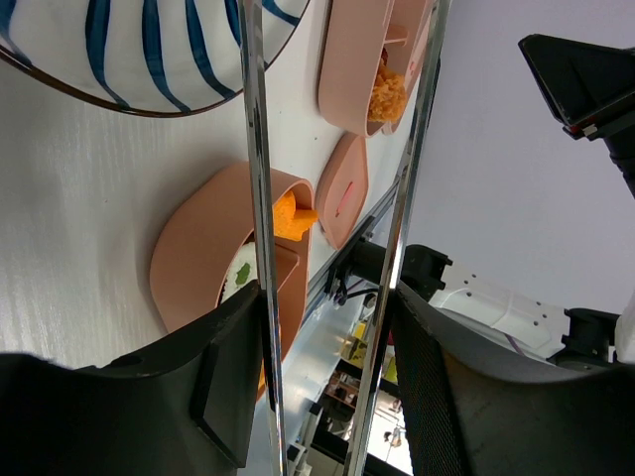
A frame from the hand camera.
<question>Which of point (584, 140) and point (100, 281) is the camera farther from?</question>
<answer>Point (584, 140) is deeper.</answer>
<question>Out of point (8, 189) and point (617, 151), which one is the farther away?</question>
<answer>The more distant is point (617, 151).</answer>
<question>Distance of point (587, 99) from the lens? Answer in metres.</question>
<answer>That's 0.317 m.</answer>
